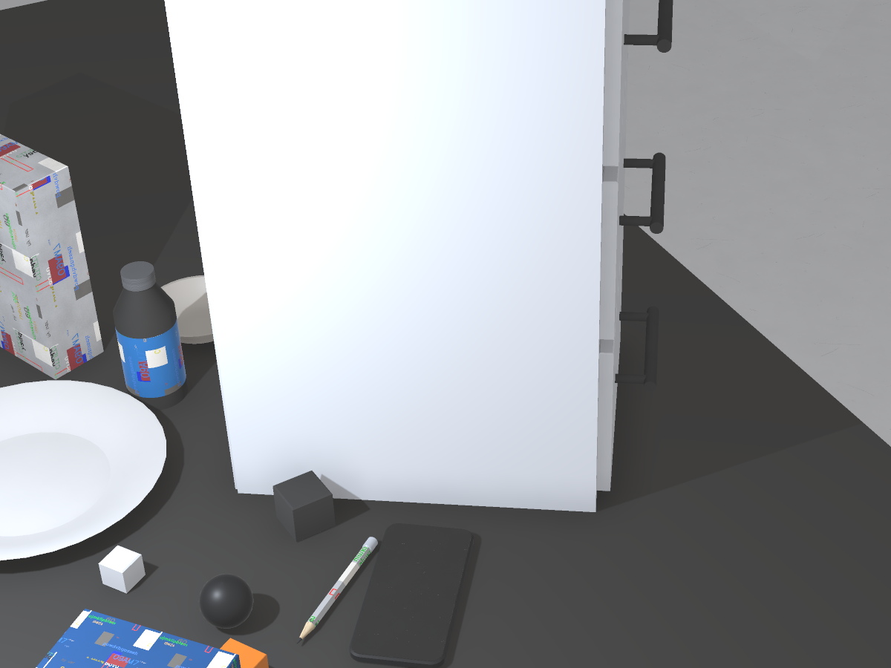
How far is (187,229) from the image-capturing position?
181.1 centimetres

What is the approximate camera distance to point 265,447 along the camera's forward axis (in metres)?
1.408

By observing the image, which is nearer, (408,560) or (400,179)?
(400,179)

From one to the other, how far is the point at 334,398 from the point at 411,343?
9.1 centimetres

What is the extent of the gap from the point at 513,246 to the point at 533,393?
141 mm

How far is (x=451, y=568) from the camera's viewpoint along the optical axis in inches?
52.84

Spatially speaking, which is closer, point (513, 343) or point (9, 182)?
point (513, 343)

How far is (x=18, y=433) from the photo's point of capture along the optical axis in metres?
1.516

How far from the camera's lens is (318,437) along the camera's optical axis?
4.575 ft

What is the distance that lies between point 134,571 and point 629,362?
1.693 ft

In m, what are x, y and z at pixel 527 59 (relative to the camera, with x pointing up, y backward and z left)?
(0.195, -1.169, -0.058)

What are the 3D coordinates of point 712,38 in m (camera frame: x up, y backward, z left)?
(0.637, -3.549, -0.574)

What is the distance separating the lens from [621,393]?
154.0cm

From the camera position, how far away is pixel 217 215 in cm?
127.8

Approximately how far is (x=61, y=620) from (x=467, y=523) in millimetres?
342

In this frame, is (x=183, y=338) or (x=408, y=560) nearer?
(x=408, y=560)

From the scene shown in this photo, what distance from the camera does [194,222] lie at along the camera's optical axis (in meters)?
1.824
